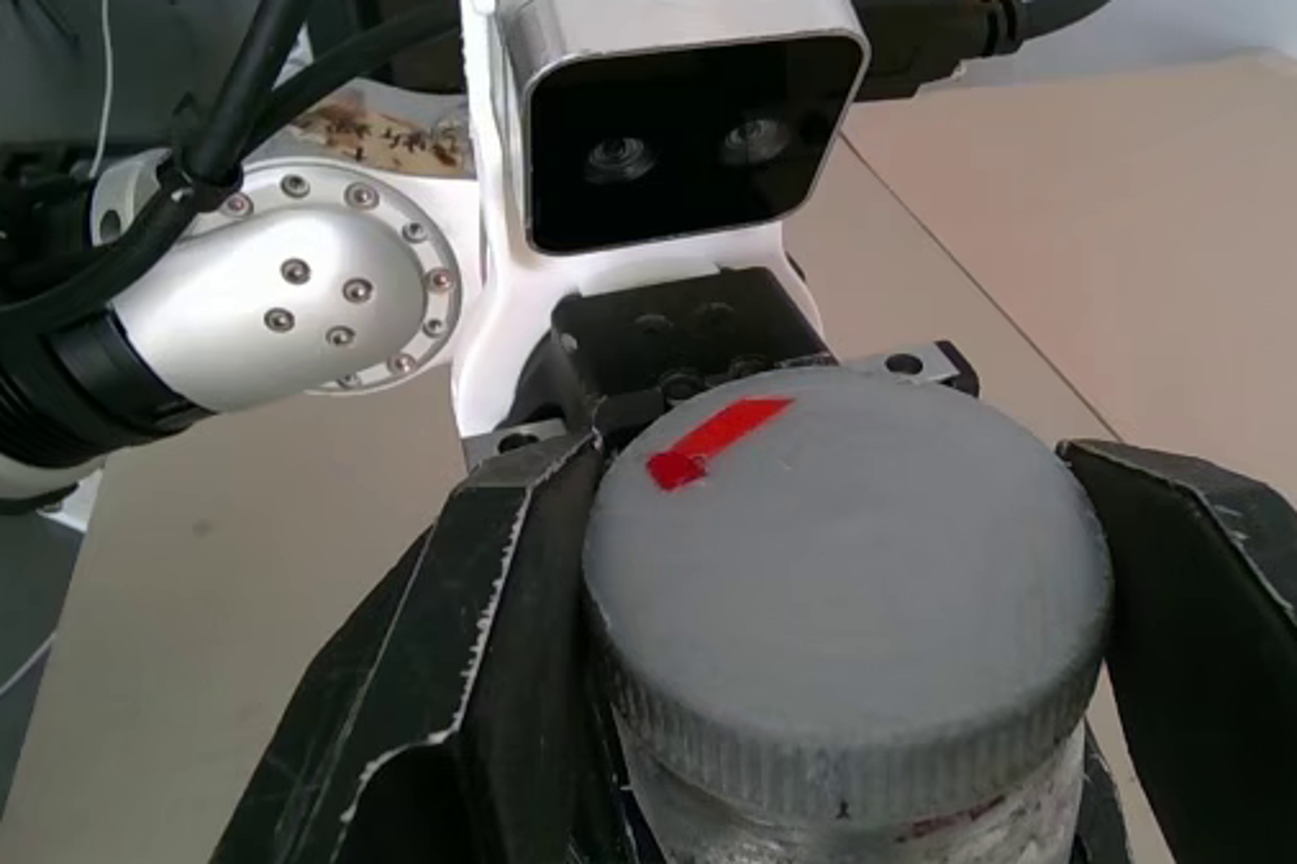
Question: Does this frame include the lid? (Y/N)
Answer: Y

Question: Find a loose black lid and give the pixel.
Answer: Not in the image

